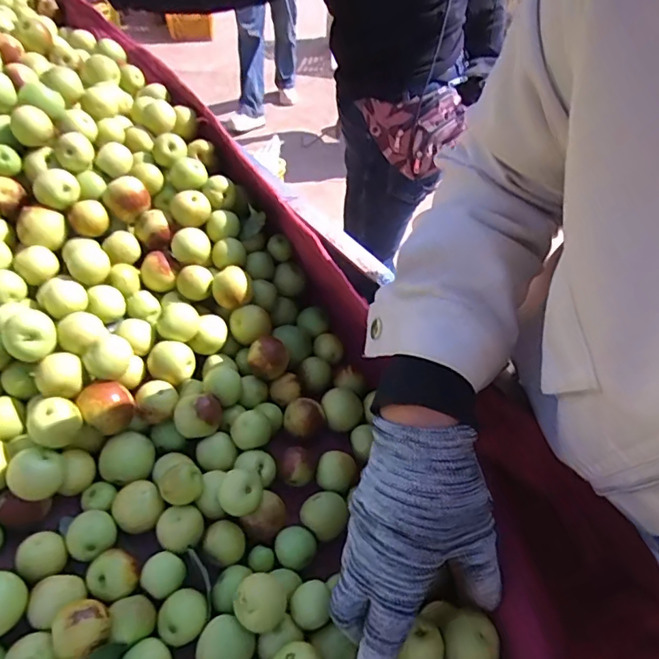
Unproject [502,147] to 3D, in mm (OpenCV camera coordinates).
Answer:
(100, -106, 298)

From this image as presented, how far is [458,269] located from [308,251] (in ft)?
0.645

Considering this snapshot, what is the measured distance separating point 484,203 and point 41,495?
35.0 centimetres

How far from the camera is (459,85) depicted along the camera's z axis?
3.213ft

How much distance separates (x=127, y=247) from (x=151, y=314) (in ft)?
0.222

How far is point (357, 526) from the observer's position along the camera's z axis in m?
0.291

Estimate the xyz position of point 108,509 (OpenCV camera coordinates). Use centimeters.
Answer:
(-16.1, 13.1, 37.4)

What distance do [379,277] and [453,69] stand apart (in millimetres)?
717

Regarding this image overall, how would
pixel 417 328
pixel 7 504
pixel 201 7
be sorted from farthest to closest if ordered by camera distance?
pixel 201 7, pixel 7 504, pixel 417 328

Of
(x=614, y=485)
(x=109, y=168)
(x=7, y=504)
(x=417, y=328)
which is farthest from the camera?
(x=109, y=168)

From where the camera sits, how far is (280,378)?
1.473 ft

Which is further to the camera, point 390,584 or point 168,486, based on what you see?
point 168,486

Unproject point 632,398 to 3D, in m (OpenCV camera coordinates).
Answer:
(0.122, 0.028, 0.206)

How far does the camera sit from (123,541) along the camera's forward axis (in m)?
0.364

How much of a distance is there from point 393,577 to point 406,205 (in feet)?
3.045

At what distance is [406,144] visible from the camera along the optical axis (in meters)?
0.974

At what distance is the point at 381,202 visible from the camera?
1.073m

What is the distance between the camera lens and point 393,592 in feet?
0.870

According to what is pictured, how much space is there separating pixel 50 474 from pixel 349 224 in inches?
37.37

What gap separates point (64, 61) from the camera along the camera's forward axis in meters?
0.555

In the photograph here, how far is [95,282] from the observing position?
0.434m

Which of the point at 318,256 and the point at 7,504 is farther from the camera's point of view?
the point at 318,256
